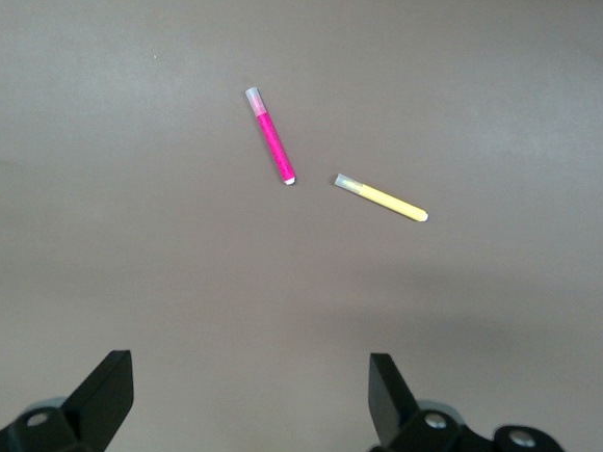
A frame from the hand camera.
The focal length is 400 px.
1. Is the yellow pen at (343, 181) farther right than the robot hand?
yes
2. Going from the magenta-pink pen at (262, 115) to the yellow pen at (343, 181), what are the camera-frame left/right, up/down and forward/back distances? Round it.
right 11 cm, down 8 cm, forward 2 cm
